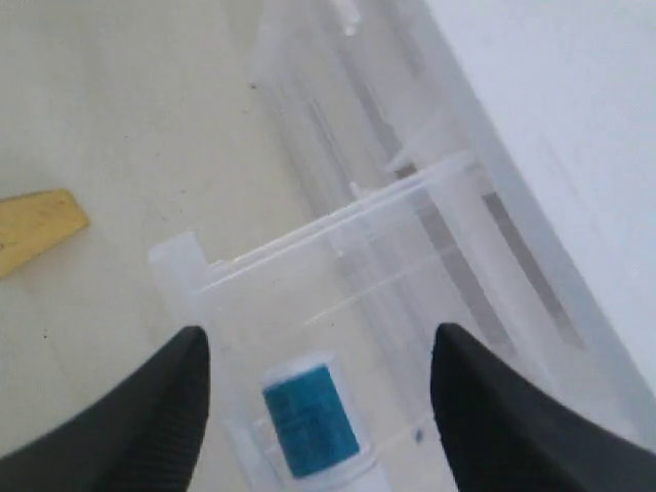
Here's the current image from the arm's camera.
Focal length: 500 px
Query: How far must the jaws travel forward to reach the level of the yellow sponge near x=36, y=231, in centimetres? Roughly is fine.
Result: 23
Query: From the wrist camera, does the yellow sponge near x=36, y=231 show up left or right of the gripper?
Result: left
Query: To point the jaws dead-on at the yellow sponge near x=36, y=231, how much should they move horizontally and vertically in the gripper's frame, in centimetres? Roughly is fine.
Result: 20 left; 6 down
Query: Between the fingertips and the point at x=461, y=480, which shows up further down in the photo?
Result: the point at x=461, y=480
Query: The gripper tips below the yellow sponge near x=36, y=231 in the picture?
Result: yes
